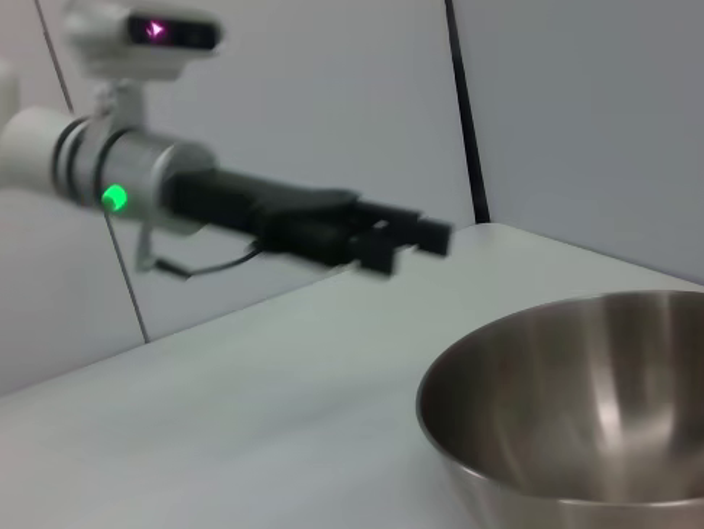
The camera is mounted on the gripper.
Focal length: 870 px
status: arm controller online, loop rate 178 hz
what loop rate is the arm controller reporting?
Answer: it's reporting a loop rate of 178 hz.
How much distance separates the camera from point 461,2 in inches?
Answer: Roughly 36.5 inches from the viewpoint.
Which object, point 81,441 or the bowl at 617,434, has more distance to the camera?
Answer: My answer is point 81,441.
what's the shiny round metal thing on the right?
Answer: it's a metal bowl, cut off by the edge of the photo.
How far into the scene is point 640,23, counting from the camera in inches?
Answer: Looks like 28.1 inches.
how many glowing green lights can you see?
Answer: there's one glowing green light.
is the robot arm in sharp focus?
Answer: no, the robot arm looks blurry.
